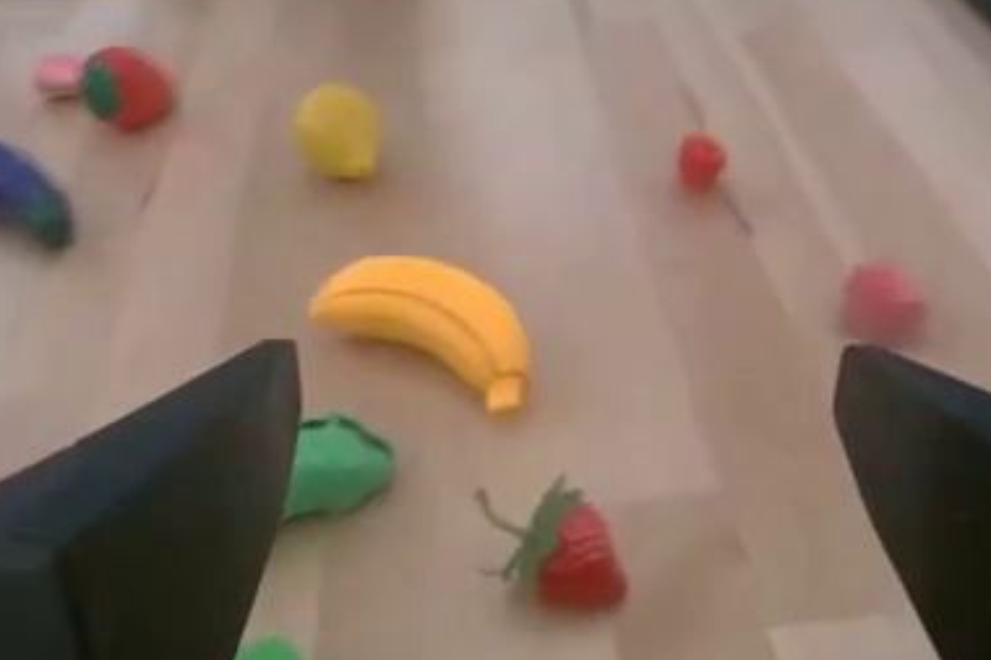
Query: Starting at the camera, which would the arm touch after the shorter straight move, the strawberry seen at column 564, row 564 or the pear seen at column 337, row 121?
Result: the strawberry
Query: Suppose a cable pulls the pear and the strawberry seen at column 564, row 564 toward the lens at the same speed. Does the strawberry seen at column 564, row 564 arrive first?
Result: yes
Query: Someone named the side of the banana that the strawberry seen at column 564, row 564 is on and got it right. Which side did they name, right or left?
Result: right
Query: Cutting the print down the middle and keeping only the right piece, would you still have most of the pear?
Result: no
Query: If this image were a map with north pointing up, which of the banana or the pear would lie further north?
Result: the pear
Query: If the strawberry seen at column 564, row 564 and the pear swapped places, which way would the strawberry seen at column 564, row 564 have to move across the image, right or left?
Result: left
